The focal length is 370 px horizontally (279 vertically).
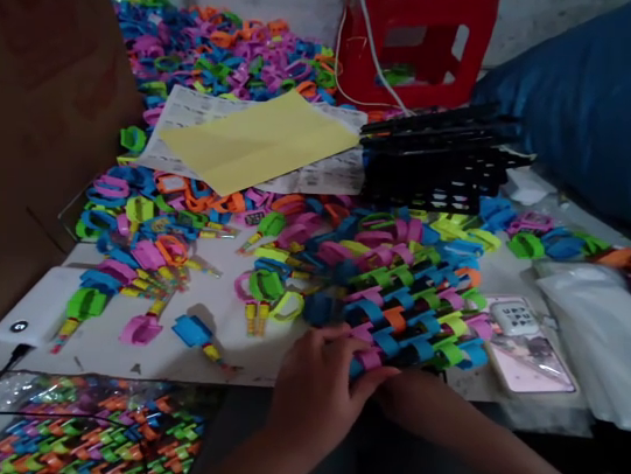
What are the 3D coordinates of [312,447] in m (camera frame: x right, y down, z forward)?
(-0.002, 0.217, 0.263)

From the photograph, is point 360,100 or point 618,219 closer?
point 618,219

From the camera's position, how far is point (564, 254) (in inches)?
23.38

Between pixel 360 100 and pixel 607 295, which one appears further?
pixel 360 100

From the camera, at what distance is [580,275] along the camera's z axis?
512 mm

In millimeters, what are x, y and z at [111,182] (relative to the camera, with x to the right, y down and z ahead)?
(-327, -114, 583)

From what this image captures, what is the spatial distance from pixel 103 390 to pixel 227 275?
17.17 inches

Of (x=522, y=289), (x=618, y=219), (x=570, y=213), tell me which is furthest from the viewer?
(x=570, y=213)

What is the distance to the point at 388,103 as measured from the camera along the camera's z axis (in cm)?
85.0

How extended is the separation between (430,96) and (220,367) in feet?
2.775

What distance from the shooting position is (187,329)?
422 mm

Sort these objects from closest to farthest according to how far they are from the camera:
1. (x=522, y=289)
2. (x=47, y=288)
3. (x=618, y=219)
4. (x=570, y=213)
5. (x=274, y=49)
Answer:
(x=47, y=288), (x=522, y=289), (x=618, y=219), (x=570, y=213), (x=274, y=49)

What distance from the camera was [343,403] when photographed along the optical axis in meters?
0.282

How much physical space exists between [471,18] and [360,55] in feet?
0.665

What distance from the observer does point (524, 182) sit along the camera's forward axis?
676 mm

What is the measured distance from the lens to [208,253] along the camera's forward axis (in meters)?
0.567

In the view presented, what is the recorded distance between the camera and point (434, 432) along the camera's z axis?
281 mm

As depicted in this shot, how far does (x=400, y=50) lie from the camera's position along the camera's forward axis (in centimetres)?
115.3

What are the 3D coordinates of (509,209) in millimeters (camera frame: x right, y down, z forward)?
(327, -58, 658)

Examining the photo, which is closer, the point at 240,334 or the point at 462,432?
the point at 462,432

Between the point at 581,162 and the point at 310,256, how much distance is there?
491mm

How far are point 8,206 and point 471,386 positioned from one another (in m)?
0.605

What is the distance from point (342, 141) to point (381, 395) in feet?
1.927
